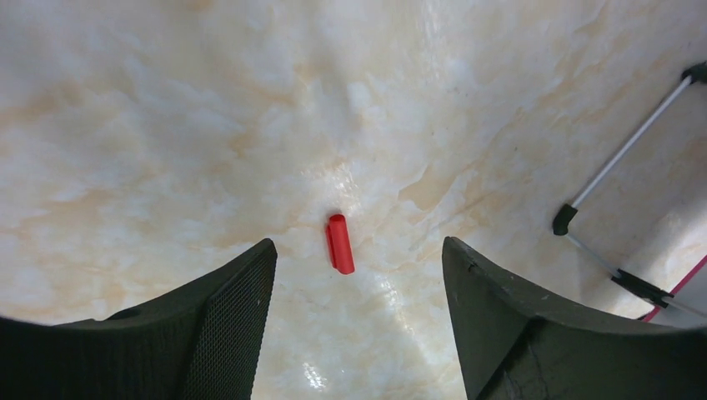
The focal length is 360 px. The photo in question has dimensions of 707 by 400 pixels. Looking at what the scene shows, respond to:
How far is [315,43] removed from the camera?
0.19 m

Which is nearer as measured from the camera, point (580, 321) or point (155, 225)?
point (580, 321)

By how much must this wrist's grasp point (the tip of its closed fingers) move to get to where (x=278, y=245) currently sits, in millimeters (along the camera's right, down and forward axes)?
(-53, 10, 85)

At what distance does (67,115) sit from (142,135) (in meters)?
0.03

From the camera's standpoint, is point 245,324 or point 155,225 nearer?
point 245,324

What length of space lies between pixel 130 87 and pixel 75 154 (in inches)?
1.85

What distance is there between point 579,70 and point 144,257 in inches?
11.89

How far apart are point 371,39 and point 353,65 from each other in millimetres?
17

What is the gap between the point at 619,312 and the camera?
0.36 m

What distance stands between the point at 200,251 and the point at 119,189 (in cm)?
5.7

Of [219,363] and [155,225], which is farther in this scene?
[155,225]

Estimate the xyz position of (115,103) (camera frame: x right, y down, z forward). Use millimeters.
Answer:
(-124, -49, 181)

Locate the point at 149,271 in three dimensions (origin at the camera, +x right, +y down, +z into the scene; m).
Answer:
(-0.129, 0.044, 0.220)

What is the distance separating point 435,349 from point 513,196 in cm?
14.9

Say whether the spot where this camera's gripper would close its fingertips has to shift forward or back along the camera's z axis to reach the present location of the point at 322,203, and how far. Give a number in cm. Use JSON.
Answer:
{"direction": "forward", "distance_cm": 8.1}

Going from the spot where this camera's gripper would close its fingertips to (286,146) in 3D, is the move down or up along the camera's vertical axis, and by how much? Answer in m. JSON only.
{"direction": "up", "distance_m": 0.051}

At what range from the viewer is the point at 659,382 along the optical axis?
45mm

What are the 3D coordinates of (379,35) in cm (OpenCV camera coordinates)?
(1.1, -9.1, 19.8)

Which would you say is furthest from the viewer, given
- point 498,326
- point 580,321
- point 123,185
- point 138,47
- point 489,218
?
point 489,218

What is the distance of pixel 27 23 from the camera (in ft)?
0.53

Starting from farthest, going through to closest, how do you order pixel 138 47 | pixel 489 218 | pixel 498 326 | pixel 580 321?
1. pixel 489 218
2. pixel 138 47
3. pixel 498 326
4. pixel 580 321

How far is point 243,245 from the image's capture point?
0.23 m

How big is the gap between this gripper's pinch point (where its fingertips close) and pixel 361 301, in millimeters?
134

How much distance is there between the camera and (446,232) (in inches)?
10.40

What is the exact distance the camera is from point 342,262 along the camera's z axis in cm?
24.0

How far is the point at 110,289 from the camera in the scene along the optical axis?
0.717 feet

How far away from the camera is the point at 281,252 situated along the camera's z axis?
0.778ft
